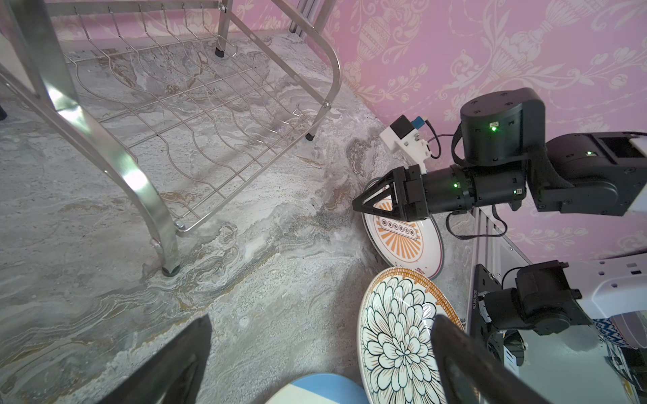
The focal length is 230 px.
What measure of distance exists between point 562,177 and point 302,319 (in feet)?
1.05

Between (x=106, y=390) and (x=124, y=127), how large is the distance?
10.32 inches

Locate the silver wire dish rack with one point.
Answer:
(135, 178)

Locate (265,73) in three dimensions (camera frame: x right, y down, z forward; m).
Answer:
(-0.120, -0.248, 0.484)

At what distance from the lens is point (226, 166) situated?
1.080 ft

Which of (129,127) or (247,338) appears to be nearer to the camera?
(247,338)

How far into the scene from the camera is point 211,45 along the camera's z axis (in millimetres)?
442

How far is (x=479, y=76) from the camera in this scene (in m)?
0.54

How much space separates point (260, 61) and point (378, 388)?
0.58 m

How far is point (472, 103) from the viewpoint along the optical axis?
263mm

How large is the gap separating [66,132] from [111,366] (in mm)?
178

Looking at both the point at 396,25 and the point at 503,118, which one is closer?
the point at 503,118

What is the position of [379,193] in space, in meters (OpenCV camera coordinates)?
(0.094, -0.007, 0.368)

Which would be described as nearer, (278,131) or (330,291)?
(330,291)

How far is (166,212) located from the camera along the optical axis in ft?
0.50

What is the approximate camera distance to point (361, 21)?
603 mm

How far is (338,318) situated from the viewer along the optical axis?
303 millimetres

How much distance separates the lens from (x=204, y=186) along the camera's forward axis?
30.1cm
